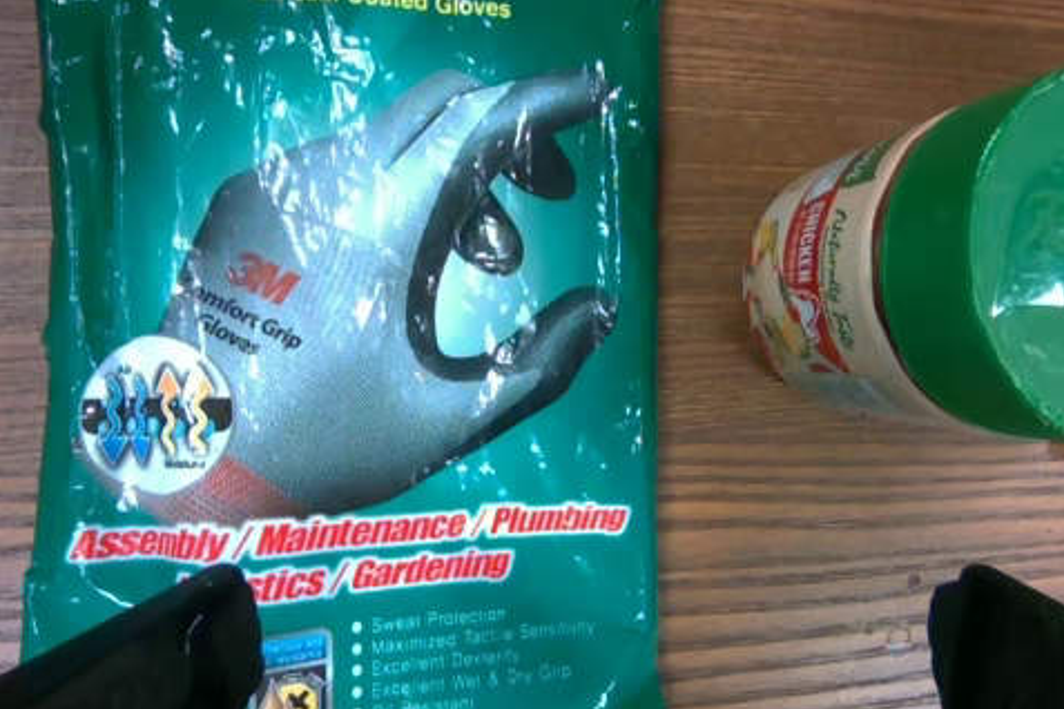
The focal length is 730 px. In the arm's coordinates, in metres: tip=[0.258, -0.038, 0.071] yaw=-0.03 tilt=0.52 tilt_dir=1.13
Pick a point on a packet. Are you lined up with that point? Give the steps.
Packet: at (353, 114)
Where the gripper would land: (530, 499)
Offset right in the image ≈ -0.040 m
Offset up in the image ≈ 0.085 m
Image right, in the arm's axes = (cos(yaw), sin(yaw)) = (cos(-0.03), sin(-0.03)) = (1.000, -0.030)
Image up, in the arm's axes = (-sin(yaw), cos(yaw)) = (0.030, 1.000)
Move = offset right × image right + offset up × image up = -0.040 × (1.000, -0.030) + 0.085 × (0.030, 1.000) = (-0.037, 0.086) m
New position = tip + move = (0.258, -0.038) + (-0.037, 0.086) = (0.221, 0.048) m
Distance to move = √((-0.037)² + 0.086²) = 0.094 m
Lined up (within 0.02 m)? 0.094 ≥ 0.02, so no
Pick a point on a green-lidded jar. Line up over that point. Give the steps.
Green-lidded jar: at (1013, 279)
Where the gripper would land: (530, 499)
Offset right in the image ≈ 0.069 m
Offset up in the image ≈ 0.046 m
Image right, in the arm's axes = (cos(yaw), sin(yaw)) = (cos(-0.03), sin(-0.03)) = (1.000, -0.030)
Image up, in the arm's axes = (-sin(yaw), cos(yaw)) = (0.030, 1.000)
Move = offset right × image right + offset up × image up = 0.069 × (1.000, -0.030) + 0.046 × (0.030, 1.000) = (0.070, 0.044) m
New position = tip + move = (0.258, -0.038) + (0.070, 0.044) = (0.328, 0.006) m
Distance to move = √(0.070² + 0.044²) = 0.083 m
Lined up already (within 0.02 m)? 0.083 ≥ 0.02, so no
